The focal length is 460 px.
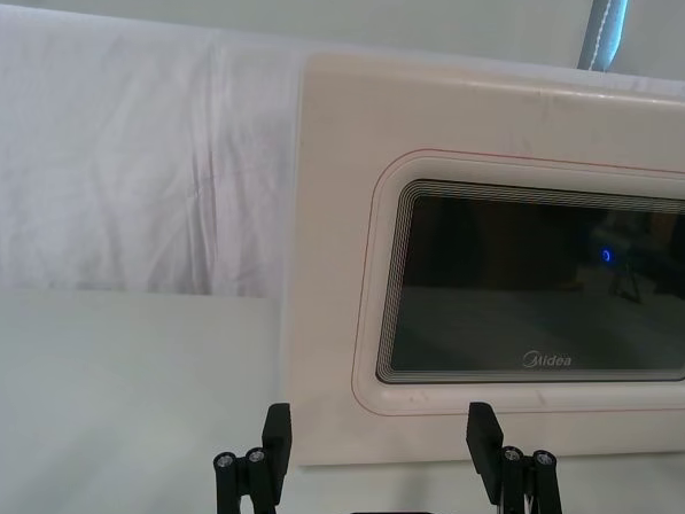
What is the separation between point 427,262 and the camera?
9.87 inches

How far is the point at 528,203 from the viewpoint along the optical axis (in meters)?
0.246

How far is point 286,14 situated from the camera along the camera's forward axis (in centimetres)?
74.5

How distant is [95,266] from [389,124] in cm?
51.9

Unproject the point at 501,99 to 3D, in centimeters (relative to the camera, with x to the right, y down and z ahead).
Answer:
(7.7, -7.6, 21.8)

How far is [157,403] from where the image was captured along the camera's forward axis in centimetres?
36.3

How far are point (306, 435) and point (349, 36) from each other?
2.260ft

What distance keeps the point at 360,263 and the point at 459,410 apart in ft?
0.402

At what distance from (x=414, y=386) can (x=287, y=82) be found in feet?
1.356

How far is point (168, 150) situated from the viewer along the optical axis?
56.1cm

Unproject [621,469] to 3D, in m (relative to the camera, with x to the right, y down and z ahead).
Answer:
(0.201, 0.154, 0.318)

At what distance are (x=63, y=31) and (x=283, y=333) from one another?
482 mm

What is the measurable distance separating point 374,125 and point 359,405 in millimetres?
162

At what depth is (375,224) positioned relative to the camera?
23.3cm

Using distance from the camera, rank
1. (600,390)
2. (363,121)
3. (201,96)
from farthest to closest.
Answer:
(201,96)
(600,390)
(363,121)

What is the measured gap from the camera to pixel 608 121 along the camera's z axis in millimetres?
230

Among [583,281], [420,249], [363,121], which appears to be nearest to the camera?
[363,121]

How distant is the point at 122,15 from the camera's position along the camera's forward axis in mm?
703

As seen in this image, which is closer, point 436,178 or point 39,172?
point 436,178

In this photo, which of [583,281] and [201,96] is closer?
[583,281]

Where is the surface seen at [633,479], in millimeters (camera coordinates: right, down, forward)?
(206, 157, 311)

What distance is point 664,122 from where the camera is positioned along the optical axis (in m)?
0.235
